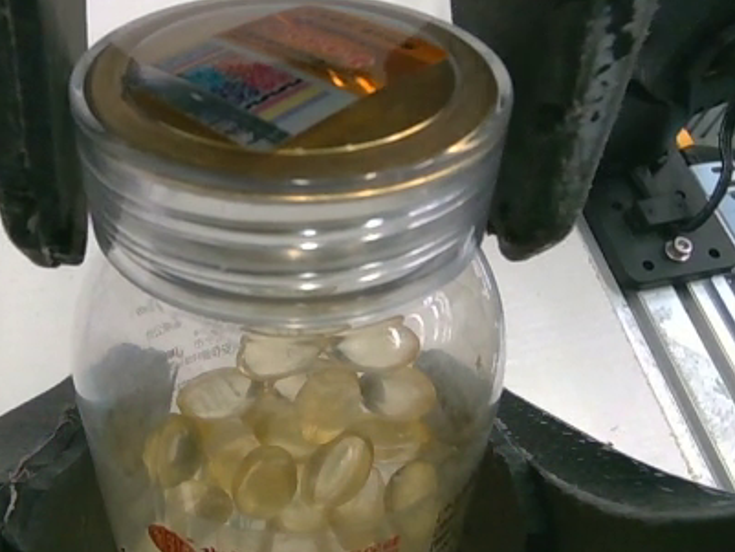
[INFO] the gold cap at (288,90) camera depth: 5.9 cm
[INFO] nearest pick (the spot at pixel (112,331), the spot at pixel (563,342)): The spot at pixel (112,331)
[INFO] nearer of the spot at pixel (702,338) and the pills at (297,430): The pills at (297,430)
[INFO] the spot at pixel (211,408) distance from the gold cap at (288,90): 3.1 cm
